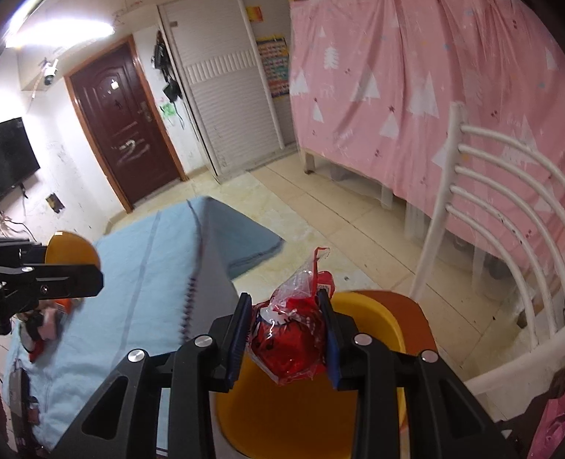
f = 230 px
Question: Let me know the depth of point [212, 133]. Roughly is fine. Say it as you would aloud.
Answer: one hundred ninety-two centimetres

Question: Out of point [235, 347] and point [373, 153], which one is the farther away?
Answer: point [373, 153]

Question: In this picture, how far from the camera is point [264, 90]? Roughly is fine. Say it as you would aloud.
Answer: one hundred ninety-two centimetres

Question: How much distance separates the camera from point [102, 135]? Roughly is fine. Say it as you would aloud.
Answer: one hundred eighty centimetres

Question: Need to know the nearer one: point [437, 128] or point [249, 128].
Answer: point [437, 128]

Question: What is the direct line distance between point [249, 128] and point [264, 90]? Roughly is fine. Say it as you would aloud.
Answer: forty-three centimetres

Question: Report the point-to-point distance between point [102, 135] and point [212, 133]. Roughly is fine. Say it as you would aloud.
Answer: one hundred forty centimetres

